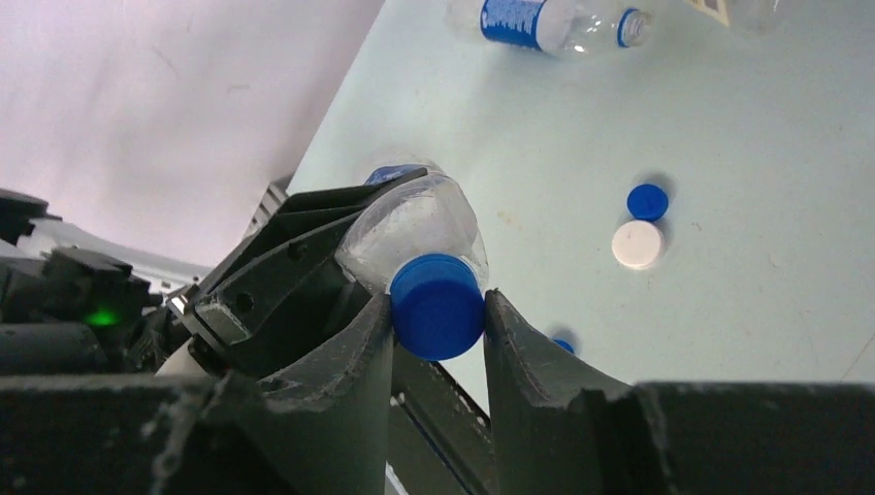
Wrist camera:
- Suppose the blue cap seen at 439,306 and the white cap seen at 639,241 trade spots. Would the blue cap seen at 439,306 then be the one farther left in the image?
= no
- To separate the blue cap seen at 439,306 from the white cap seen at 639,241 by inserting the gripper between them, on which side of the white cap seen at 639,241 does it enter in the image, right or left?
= left
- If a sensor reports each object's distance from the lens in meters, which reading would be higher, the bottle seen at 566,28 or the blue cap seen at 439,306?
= the bottle
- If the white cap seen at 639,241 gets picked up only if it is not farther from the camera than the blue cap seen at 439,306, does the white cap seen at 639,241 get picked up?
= no
